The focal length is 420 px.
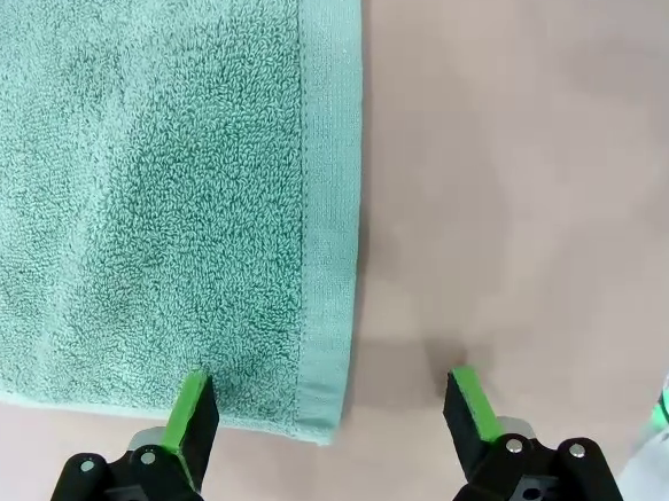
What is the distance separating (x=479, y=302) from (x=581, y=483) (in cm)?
7.1

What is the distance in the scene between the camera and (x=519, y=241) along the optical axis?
0.417 ft

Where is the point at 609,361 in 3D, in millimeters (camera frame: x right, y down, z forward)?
(113, 44, 140)

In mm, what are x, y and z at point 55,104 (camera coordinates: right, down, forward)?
(-98, -52, 117)

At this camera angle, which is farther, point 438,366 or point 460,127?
point 438,366

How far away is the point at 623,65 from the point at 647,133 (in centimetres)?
2.5

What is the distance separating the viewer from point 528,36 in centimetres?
10.7

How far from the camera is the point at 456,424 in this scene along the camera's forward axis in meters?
0.12

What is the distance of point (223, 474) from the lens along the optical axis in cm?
16.6

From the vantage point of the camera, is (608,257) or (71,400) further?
(71,400)

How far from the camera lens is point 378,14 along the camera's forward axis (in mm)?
108

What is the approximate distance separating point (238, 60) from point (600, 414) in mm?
199

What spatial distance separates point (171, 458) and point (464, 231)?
0.11 meters

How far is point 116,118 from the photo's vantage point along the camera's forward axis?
4.70 inches

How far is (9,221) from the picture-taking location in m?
0.13

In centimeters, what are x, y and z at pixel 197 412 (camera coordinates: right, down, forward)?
(-4.2, 5.0, 11.7)

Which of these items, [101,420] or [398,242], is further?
[101,420]

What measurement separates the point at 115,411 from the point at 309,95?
15.2cm

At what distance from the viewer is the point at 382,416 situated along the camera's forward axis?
150 millimetres

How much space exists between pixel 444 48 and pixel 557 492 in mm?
126

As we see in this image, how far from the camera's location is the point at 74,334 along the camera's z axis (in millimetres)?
145
